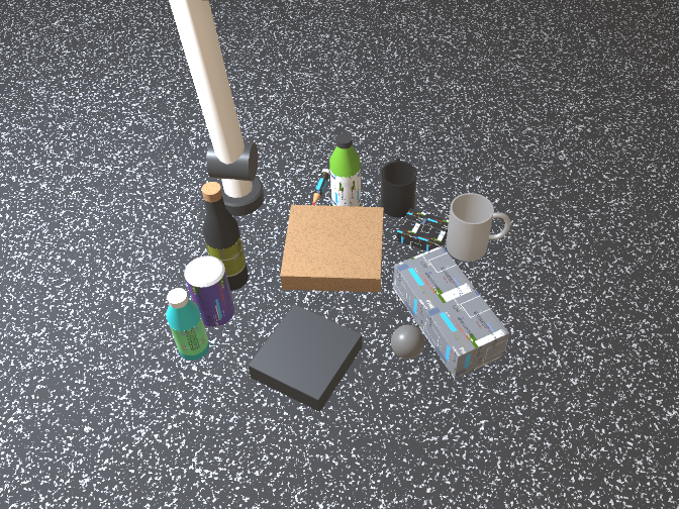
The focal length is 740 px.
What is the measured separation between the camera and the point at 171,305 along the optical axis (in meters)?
1.156

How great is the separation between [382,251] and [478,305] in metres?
0.246

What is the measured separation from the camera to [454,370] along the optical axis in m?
1.195

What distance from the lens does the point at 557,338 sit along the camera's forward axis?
1.253 metres

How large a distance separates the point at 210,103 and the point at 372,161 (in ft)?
1.400

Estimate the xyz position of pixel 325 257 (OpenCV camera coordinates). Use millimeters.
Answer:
(-24, 5, 1336)

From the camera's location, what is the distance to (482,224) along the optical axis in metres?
1.297

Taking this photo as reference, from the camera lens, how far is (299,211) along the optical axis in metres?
1.411

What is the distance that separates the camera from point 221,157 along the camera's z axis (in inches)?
53.72

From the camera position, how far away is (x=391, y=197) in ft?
4.628

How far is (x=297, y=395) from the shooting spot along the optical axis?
3.862 ft

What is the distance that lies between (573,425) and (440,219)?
18.13 inches

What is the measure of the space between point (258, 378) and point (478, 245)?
46.3cm

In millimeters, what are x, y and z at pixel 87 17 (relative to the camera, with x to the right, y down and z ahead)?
(-652, -614, 1939)

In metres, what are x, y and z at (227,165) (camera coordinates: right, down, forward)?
(-0.207, -0.166, 1.378)

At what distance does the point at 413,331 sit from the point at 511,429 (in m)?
0.219

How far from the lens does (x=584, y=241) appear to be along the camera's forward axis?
4.567 ft

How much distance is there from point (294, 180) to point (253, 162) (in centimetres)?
14.2
